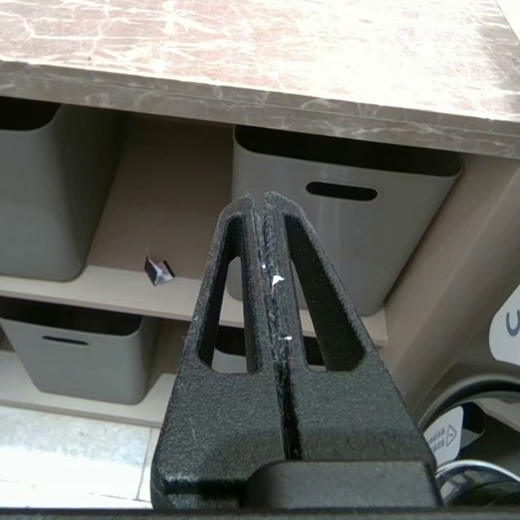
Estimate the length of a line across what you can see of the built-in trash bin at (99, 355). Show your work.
Physical span ≈ 25.0 cm
Edges: (11, 343), (150, 362)
Apparent span = √((150 − 11)² + (362 − 343)²) = 140 px
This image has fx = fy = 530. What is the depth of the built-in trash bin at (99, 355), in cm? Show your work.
Distance = focal length × physical span / apparent span = 530 × 25.0 / 140 = 94.6 cm
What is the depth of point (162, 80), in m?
0.431
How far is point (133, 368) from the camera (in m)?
0.960
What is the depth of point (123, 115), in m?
0.994
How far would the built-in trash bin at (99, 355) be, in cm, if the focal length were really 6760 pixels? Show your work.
Distance = focal length × physical span / apparent span = 6760 × 25.0 / 140 = 1207.1 cm
